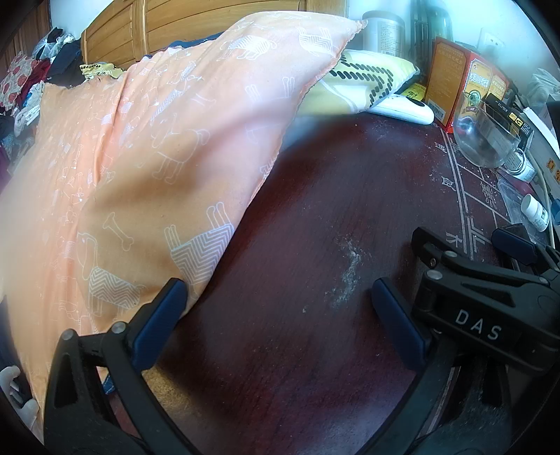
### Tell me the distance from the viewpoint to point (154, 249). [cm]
Approx. 11.2 cm

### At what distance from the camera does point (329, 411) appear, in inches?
Approx. 3.3 in

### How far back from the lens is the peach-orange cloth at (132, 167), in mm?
Approx. 117 mm

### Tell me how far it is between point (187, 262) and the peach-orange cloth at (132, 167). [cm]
Approx. 7.6 cm

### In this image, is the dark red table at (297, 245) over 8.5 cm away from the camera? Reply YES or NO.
YES

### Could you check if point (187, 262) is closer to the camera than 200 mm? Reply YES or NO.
YES

